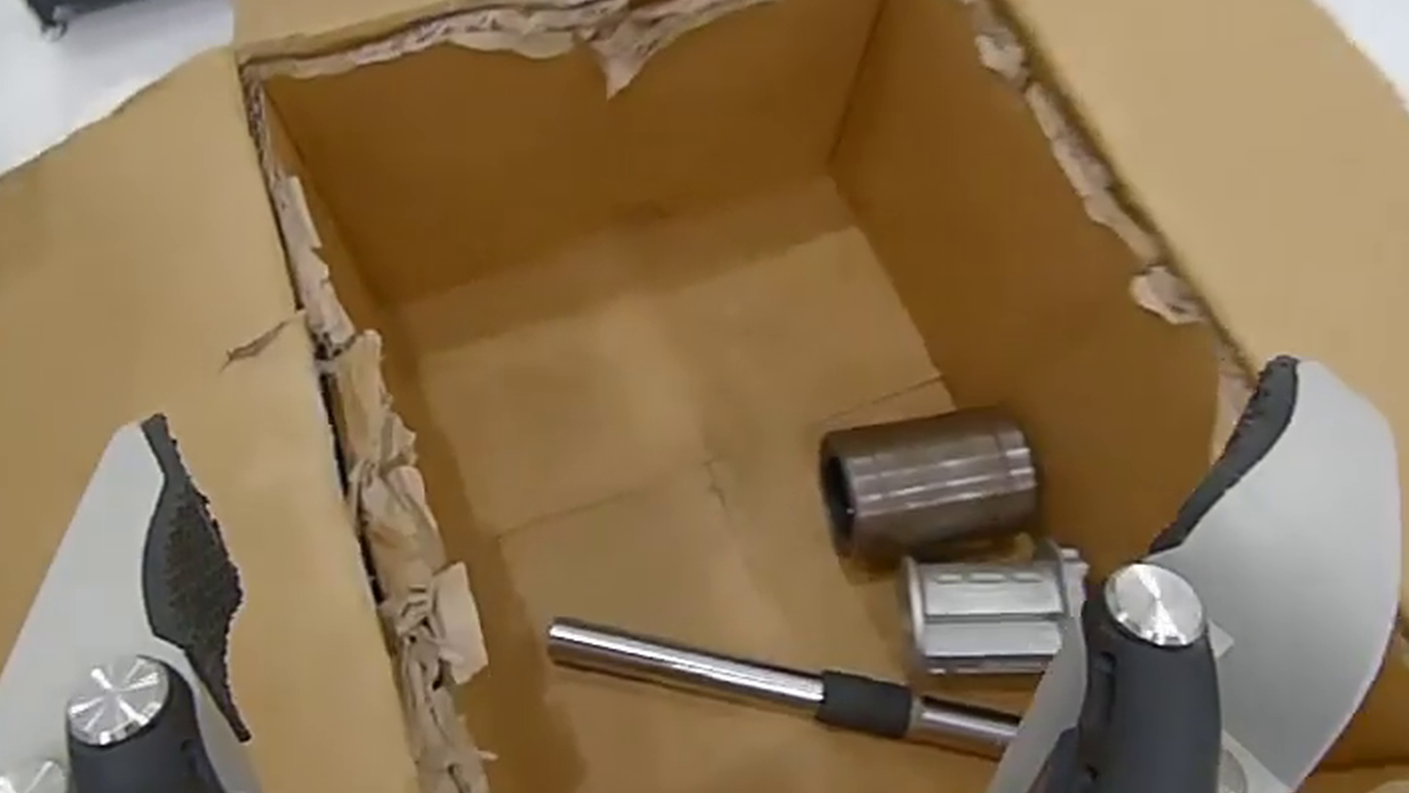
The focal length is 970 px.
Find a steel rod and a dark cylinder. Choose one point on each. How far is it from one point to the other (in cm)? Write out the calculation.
Steel rod: pixel (733, 673), depth ≈ 35.1 cm
Dark cylinder: pixel (929, 485), depth ≈ 34.9 cm
Gap in the image plane ≈ 9.8 cm
Depth gap = 35.1 - 34.9 = 0.2 cm
Total distance = √(gap in the image plane² + depth gap²) = √(9.8² + 0.2²) = 9.8 cm
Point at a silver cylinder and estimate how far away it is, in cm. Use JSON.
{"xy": [989, 605], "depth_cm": 33.5}
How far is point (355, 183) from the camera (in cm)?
34.6
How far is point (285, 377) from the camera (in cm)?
24.5
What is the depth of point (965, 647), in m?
0.331
